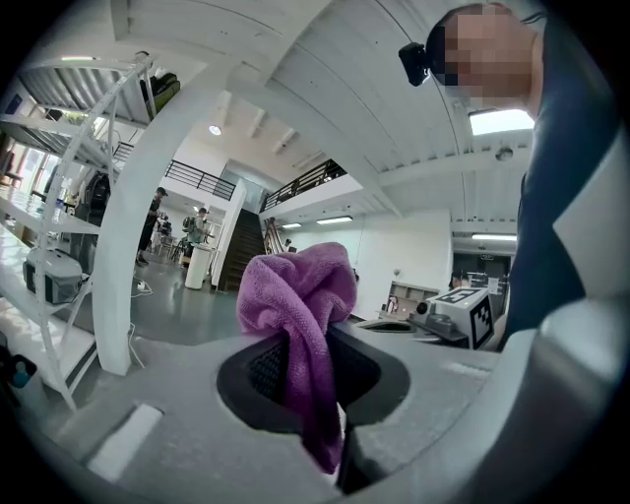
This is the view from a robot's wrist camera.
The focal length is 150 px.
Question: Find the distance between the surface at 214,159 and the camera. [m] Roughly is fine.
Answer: Approximately 5.1 m.

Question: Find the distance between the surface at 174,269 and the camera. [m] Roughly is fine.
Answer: Approximately 2.7 m.

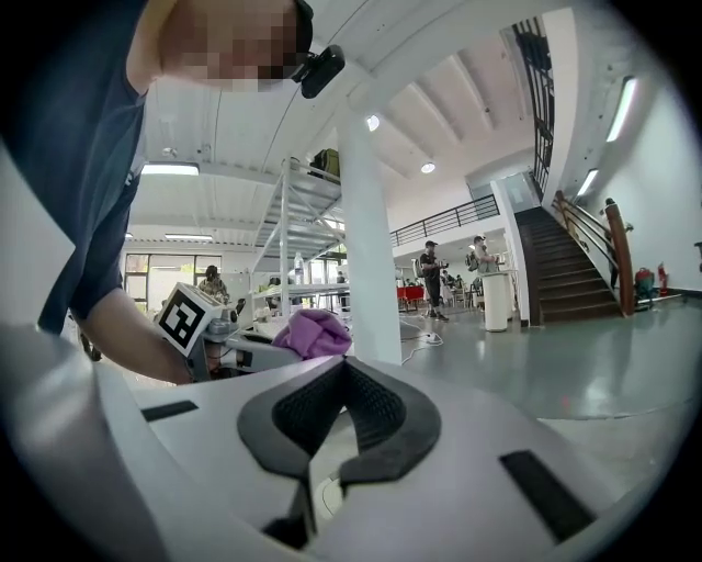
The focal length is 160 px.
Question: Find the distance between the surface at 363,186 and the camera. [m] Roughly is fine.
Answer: Approximately 1.1 m.

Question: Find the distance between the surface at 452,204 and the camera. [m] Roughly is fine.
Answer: Approximately 5.5 m.

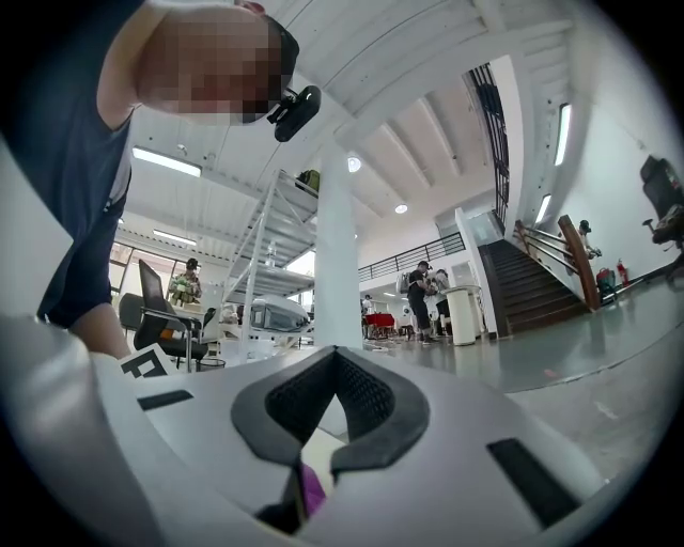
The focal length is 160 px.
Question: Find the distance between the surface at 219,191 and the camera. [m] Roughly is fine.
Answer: Approximately 2.4 m.

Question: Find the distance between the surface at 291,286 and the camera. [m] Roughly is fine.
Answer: Approximately 1.4 m.

